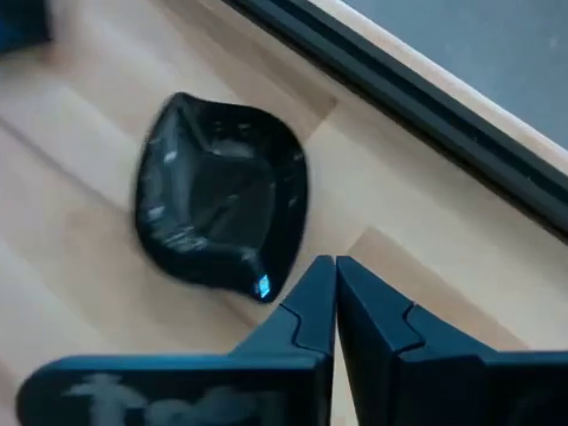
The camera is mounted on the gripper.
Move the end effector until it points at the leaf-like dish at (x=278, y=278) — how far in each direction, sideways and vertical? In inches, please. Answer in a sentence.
The move is 0.9 inches to the left and 1.3 inches down.

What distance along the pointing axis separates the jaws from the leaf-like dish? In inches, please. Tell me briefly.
Still 2.2 inches.

